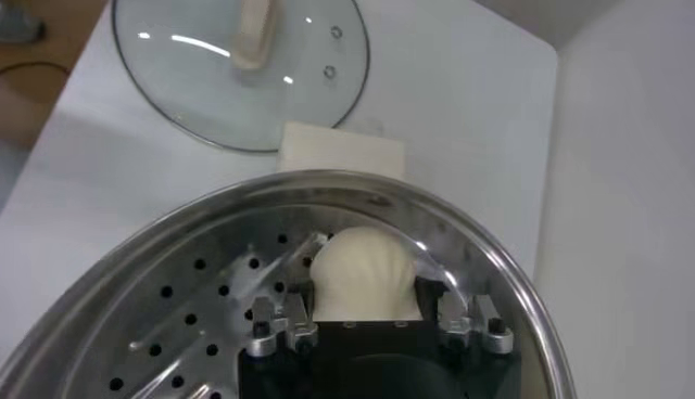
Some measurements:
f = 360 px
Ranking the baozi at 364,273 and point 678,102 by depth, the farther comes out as point 678,102.
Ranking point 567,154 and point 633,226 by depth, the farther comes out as point 567,154.
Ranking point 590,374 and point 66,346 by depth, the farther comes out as point 590,374.
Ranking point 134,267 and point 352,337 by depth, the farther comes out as point 134,267.
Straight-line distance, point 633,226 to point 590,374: 0.177 meters.
